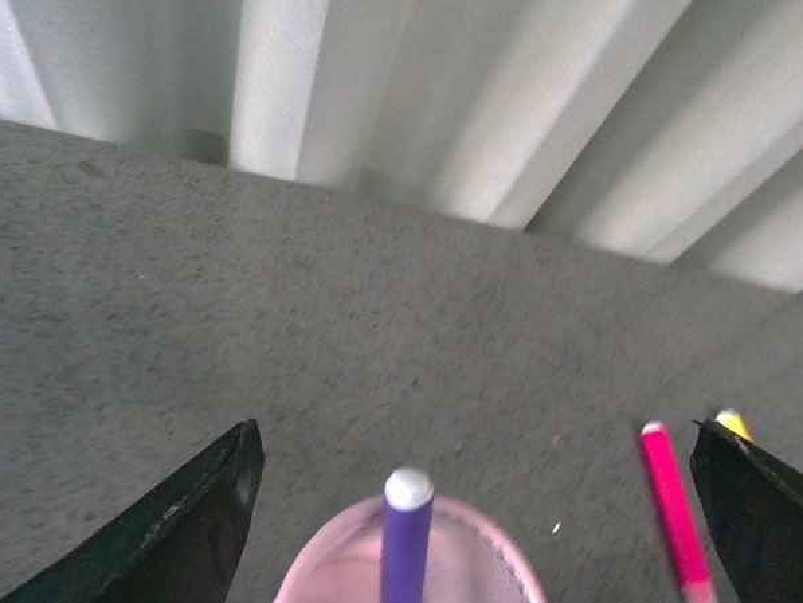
How much should the hand move in the plane normal to the approach direction to point right at the purple pen at [410, 490]? Answer: I'd say 13 mm left and 51 mm down.
The purple pen at [410, 490]: how far in front of the fingers, along the direction the hand points? Answer: I'd say 36 mm.
